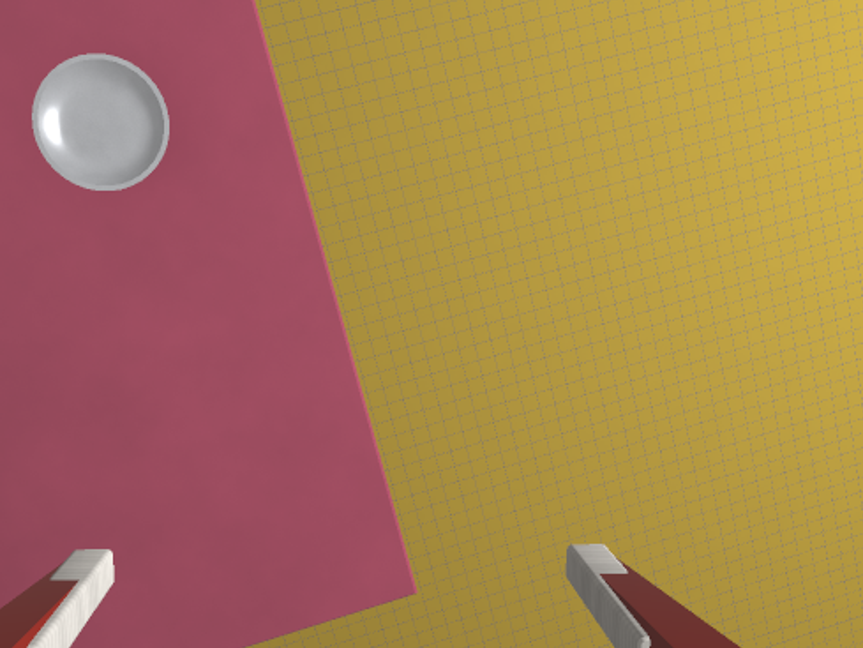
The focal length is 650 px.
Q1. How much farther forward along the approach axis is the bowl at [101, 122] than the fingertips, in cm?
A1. 25.7 centimetres forward.

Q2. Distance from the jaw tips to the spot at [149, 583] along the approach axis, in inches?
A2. Around 10.4 inches forward.

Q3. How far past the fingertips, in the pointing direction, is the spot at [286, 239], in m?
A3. About 0.271 metres.

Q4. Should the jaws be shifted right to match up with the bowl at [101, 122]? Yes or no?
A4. No.

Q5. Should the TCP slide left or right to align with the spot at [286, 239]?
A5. Left, that's it.

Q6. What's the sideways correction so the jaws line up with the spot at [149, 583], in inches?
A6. Roughly 5.0 inches left for the spot at [149, 583].

